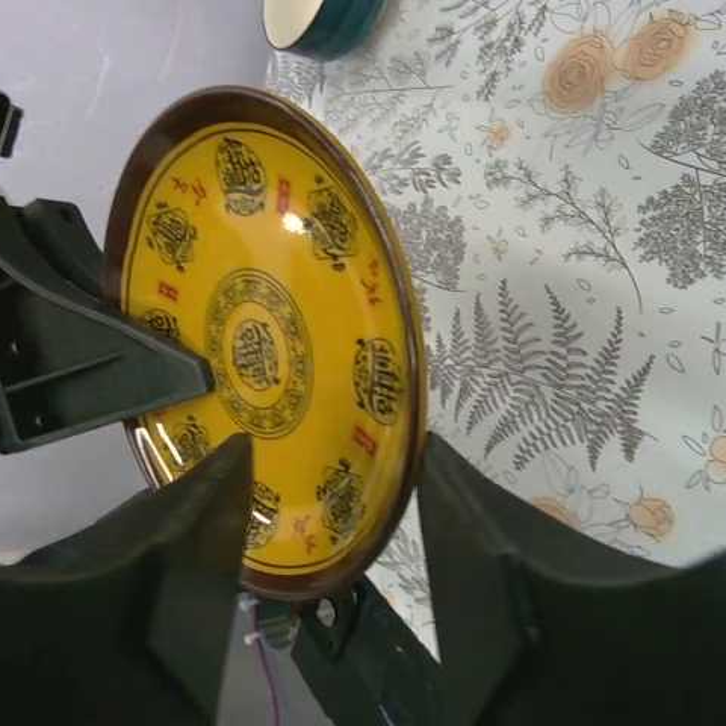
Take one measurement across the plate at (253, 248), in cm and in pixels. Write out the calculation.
Real size ≈ 14.3 cm
Opposite edges: (229, 87), (307, 597)
Apparent size = √((307 - 229)² + (597 - 87)²) = 516 px
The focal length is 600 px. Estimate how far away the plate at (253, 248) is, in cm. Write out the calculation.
Depth = focal length · real size / apparent size = 600 · 14.3 / 516 = 16.6 cm
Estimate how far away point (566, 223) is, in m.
0.303
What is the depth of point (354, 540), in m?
0.160
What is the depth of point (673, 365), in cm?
25.6
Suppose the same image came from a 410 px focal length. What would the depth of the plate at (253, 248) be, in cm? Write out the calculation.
Depth = focal length · real size / apparent size = 410 · 14.3 / 516 = 11.4 cm
